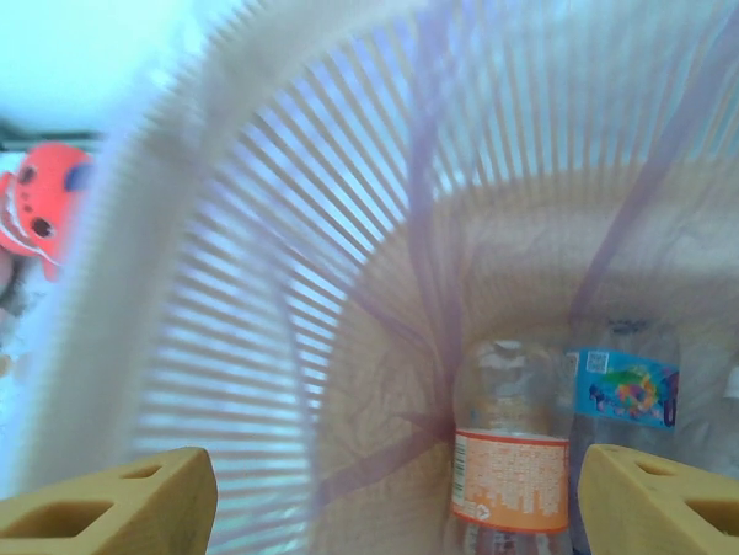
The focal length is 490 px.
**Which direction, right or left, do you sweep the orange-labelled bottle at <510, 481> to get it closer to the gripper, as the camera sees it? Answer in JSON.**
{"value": "left"}

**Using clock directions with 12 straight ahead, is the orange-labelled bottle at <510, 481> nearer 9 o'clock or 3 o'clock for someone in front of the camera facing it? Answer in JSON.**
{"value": "9 o'clock"}

